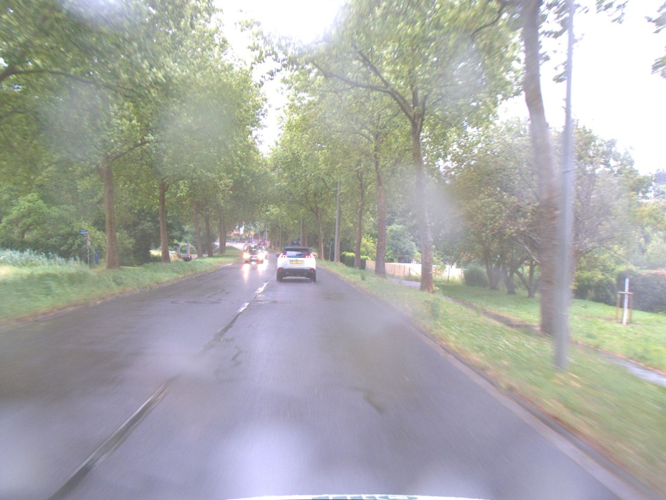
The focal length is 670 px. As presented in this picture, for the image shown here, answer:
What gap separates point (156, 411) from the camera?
20.4 ft

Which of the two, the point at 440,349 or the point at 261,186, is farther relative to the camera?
the point at 261,186

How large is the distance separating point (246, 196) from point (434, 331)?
59.3m

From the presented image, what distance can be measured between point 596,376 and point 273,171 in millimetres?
61114

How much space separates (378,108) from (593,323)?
12781 mm

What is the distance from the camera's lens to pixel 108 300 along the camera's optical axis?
1800cm

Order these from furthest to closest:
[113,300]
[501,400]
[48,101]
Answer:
[48,101] → [113,300] → [501,400]

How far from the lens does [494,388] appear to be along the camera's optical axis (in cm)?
764

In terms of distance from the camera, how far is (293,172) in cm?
6503

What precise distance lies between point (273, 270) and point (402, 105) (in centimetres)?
861

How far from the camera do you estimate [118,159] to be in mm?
33463

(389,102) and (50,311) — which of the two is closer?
(50,311)

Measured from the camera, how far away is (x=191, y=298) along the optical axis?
757 inches

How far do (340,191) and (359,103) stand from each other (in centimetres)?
2897

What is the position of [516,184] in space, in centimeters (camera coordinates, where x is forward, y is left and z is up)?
(3923, -1072, 362)

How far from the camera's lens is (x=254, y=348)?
10.4 meters

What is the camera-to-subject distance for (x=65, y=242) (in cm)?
5735

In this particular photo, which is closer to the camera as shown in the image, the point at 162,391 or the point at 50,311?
the point at 162,391

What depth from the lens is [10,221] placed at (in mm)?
55455

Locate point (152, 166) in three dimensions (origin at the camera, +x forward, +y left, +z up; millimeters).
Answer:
(42712, 11485, 5035)

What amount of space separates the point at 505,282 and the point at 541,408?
4066 centimetres

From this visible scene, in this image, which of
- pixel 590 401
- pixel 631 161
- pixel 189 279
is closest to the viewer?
pixel 590 401

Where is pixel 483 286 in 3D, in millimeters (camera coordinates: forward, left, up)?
(54827, -12253, -2857)
